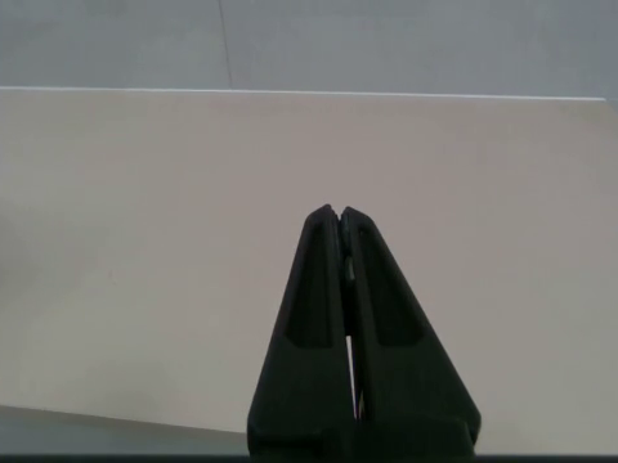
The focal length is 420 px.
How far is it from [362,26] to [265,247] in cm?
43.6

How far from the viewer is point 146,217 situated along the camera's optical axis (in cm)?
44.4

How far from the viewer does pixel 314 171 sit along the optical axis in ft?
1.621

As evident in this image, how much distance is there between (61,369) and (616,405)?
412 mm

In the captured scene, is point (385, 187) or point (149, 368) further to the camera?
point (385, 187)

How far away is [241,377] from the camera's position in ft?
1.046

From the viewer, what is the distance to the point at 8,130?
1.913 feet

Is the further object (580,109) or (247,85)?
(247,85)

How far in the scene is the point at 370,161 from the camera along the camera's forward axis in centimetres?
50.7

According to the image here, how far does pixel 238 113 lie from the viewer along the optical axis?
595 millimetres

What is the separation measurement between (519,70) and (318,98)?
1.100 ft

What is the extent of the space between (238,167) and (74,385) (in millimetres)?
283

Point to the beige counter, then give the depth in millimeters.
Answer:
[93,232], 433 millimeters

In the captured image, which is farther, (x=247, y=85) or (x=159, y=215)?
(x=247, y=85)

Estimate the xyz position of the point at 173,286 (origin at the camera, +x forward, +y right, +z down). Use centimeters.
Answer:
(38.0, -12.2, 4.9)

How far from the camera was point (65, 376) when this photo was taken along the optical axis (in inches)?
12.70

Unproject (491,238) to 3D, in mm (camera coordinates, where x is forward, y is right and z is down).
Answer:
(416, 179, 7)

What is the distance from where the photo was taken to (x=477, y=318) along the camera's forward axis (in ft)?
1.153
